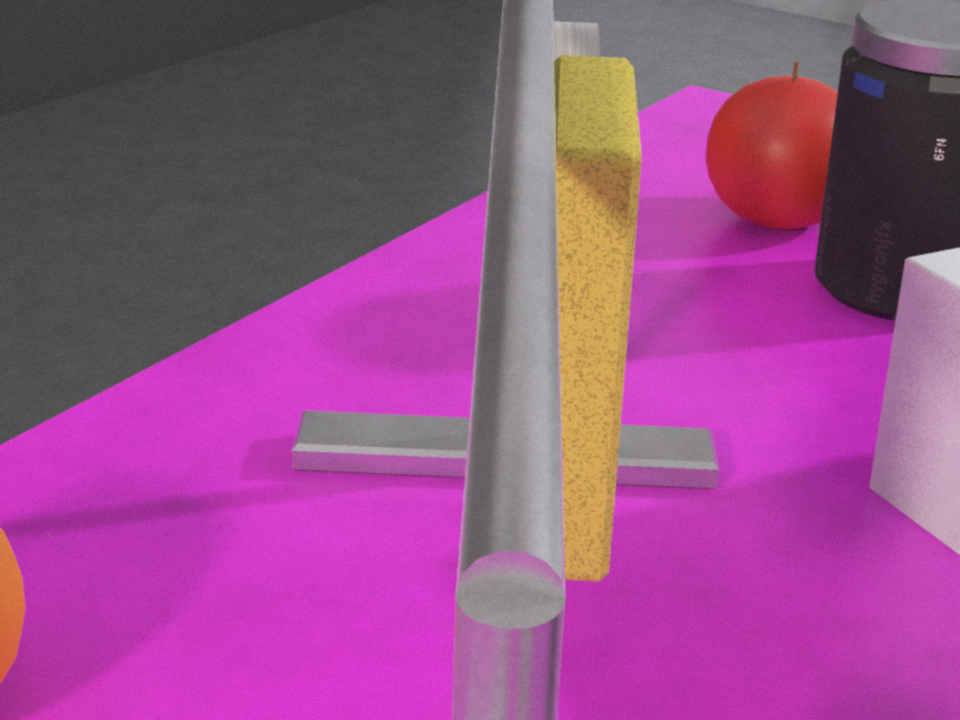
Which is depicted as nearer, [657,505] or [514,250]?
[514,250]

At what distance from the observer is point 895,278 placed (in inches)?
30.31

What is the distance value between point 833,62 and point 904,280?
3.575 m

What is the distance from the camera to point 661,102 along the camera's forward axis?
1.061 metres

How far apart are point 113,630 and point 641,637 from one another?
171 millimetres

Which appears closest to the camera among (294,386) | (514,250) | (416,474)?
(514,250)

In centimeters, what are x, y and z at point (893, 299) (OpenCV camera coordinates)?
(18.7, -2.7, 77.4)

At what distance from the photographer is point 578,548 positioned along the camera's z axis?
38.9 centimetres

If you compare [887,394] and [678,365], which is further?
[678,365]

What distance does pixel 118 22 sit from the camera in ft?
12.119

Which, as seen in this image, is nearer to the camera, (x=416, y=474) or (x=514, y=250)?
(x=514, y=250)

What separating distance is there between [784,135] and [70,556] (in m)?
0.418

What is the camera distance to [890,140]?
74.6cm

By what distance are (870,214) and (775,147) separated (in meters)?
0.086

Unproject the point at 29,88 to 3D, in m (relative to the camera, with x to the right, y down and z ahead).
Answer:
(-0.935, -0.563, 3.549)

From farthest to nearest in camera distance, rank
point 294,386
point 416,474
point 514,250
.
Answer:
point 294,386
point 416,474
point 514,250

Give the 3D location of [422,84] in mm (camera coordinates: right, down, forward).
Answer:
(-128, -611, 3795)

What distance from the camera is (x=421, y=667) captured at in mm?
541

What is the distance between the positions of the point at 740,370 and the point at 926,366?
0.448 feet

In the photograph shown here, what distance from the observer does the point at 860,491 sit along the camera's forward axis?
64.7 centimetres

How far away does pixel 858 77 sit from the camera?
751 millimetres

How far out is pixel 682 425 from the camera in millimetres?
689

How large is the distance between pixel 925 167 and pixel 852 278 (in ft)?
0.212
